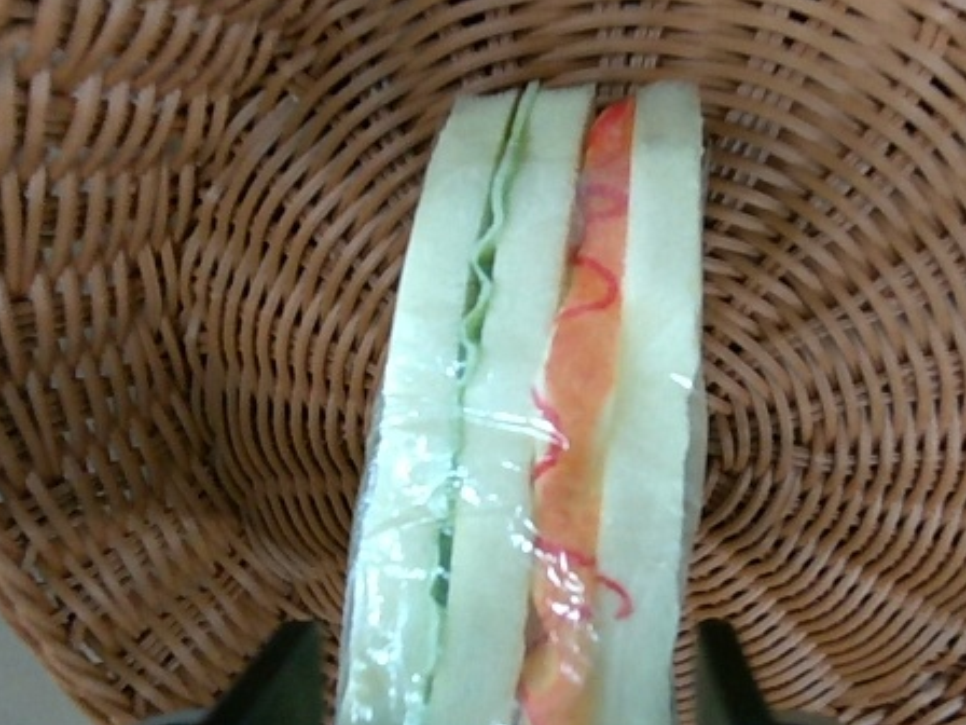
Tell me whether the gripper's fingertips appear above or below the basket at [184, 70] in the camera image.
below
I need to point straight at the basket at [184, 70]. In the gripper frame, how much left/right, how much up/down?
left 6.4 cm, then up 11.2 cm
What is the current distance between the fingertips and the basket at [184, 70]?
approx 13.0 cm
